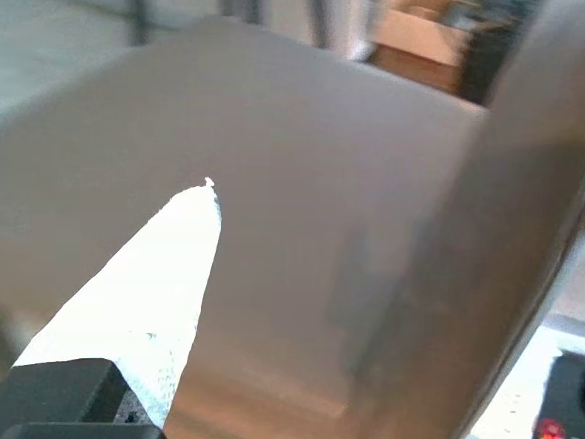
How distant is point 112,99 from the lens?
47.0 cm

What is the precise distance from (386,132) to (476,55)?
1257 mm

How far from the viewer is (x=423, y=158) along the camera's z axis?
18.07 inches

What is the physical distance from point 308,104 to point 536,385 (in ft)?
1.60

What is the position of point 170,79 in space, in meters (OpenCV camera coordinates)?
(-0.118, -0.138, 0.503)

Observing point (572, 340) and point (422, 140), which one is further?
point (572, 340)

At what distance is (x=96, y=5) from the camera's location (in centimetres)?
204.7

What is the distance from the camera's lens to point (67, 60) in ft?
5.84

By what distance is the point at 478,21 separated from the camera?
1599mm

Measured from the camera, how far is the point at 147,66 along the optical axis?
507 mm

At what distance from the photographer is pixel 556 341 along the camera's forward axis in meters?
0.68

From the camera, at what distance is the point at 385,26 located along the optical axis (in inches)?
65.65

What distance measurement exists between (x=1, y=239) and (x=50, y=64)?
160.1cm

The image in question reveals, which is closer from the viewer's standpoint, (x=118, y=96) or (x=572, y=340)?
(x=118, y=96)

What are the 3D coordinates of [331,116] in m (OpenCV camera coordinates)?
(0.041, -0.105, 0.500)

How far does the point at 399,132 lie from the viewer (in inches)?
19.17

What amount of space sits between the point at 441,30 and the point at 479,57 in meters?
0.16

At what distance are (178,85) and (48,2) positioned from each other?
1.93 m

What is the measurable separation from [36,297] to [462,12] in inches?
69.13

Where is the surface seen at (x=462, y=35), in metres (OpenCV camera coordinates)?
(0.567, -0.616, 1.568)
